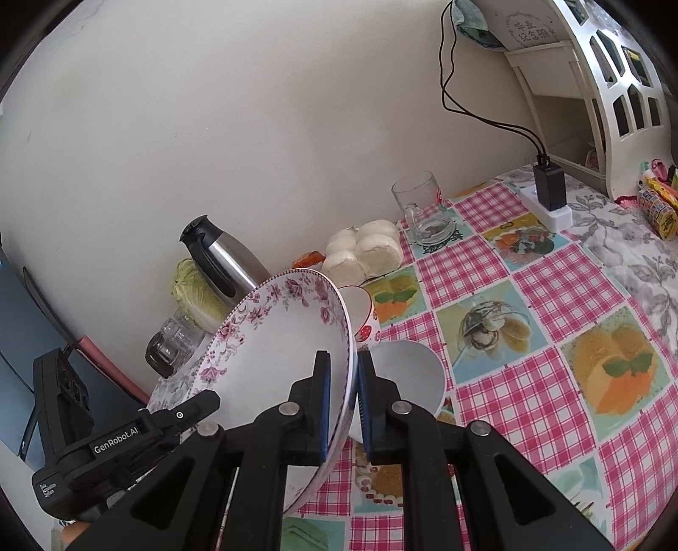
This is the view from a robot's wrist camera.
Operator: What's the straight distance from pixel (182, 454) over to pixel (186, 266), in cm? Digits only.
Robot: 60.4
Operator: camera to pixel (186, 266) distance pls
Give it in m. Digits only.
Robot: 0.553
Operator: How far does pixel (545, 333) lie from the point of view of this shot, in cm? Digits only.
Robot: 21.7
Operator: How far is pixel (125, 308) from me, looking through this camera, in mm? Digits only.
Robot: 850
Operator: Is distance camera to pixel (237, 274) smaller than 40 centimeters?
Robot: nope
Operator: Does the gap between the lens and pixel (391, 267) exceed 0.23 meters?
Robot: yep
